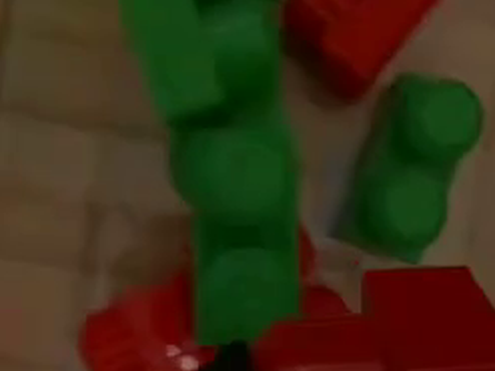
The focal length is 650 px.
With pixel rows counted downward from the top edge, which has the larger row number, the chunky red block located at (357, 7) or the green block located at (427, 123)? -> The green block
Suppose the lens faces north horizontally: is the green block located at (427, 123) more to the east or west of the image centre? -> East
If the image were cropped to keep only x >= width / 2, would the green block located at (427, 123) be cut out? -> No
